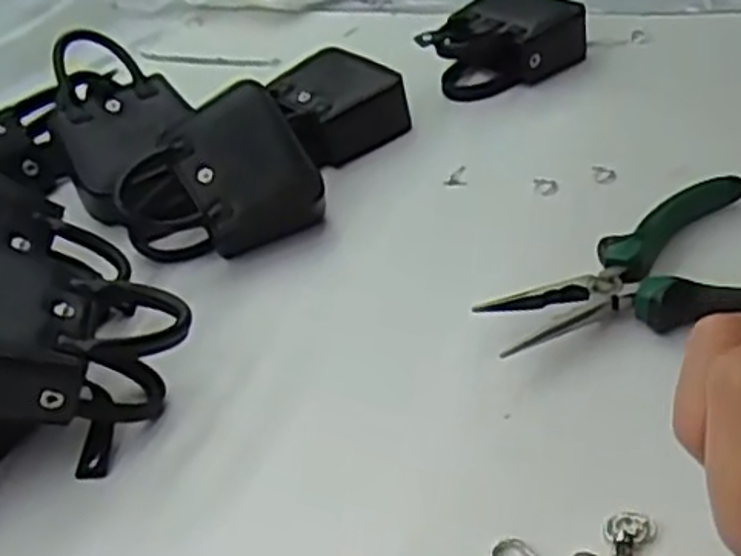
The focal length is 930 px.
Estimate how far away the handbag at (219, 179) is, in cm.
48.2
